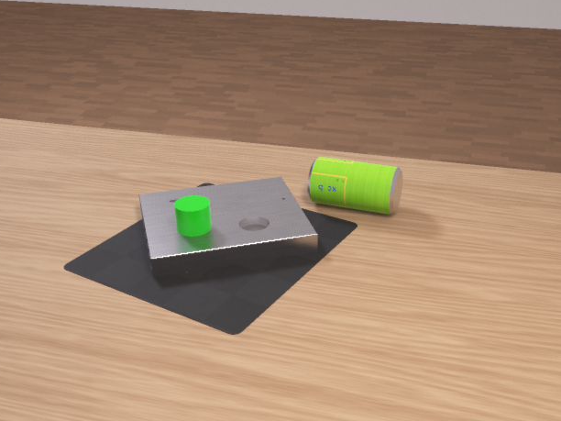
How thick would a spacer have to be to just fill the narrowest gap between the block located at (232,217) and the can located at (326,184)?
0.022 metres
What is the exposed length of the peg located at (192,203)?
0.035 metres
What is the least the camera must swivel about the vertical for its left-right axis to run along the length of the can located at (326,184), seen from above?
21 degrees
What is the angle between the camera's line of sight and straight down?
63 degrees
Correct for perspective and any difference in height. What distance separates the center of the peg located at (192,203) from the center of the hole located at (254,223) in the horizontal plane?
0.076 metres
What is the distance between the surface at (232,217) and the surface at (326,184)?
0.141 metres
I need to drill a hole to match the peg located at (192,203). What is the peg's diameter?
0.044 metres
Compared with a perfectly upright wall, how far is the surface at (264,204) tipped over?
90 degrees
